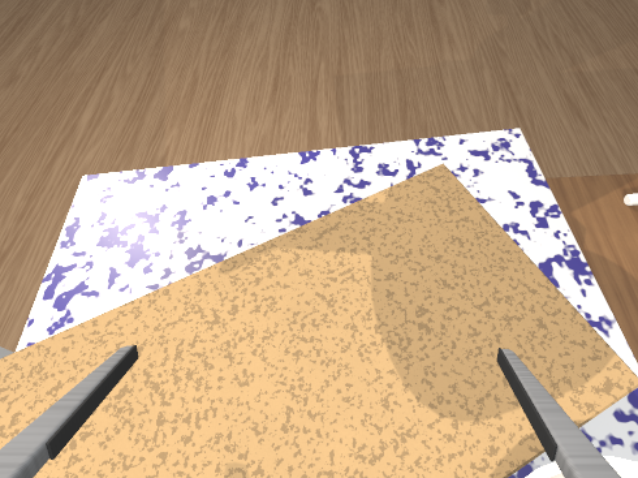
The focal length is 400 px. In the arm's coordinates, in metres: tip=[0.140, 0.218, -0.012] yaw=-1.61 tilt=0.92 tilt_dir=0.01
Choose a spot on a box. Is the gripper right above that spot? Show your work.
Box: pixel (296, 407)
Where the gripper would land if lowered vertically: (328, 374)
Error right in the picture ~ -0.011 m
Error up in the picture ~ -0.010 m
Picture right, in the arm's axes = (cos(yaw), sin(yaw)) = (cos(-1.61), sin(-1.61)) = (-0.039, -0.999)
Picture up, in the arm's axes = (-sin(yaw), cos(yaw)) = (0.999, -0.039)
Move = error right * picture right + error up * picture up = -0.011 * (-0.039, -0.999) + (-0.010) * (0.999, -0.039) = (-0.010, 0.011) m
Goal = tip + move = (0.140, 0.218) + (-0.010, 0.011) = (0.130, 0.229) m
Distance to move = sqrt((-0.010)**2 + 0.011**2) = 0.015 m
Lined up (within 0.02 m)? 0.015 < 0.02, so yes
